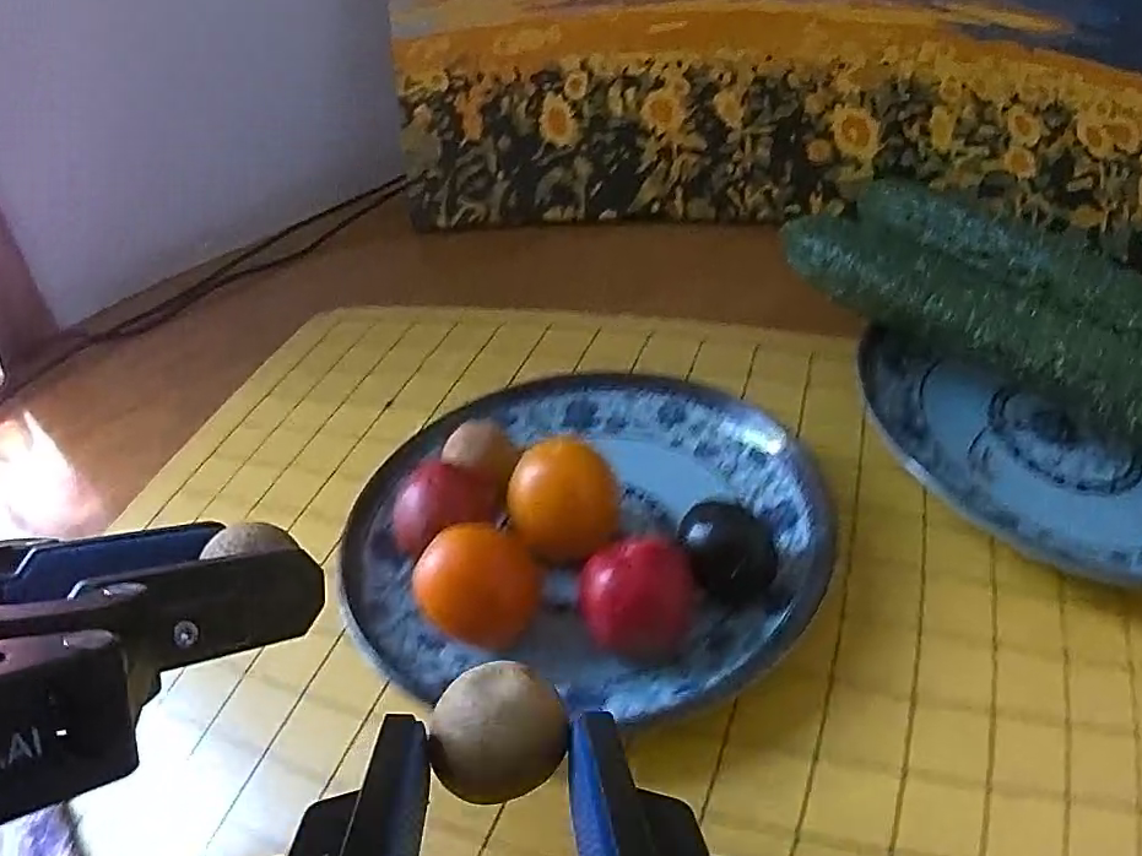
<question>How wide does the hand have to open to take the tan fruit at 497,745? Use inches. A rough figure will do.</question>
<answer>1in</answer>
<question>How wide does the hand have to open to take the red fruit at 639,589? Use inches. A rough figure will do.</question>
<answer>1in</answer>
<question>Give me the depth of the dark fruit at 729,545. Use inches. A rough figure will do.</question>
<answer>7in</answer>
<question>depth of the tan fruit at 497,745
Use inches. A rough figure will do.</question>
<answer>4in</answer>
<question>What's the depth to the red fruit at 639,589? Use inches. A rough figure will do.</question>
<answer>7in</answer>
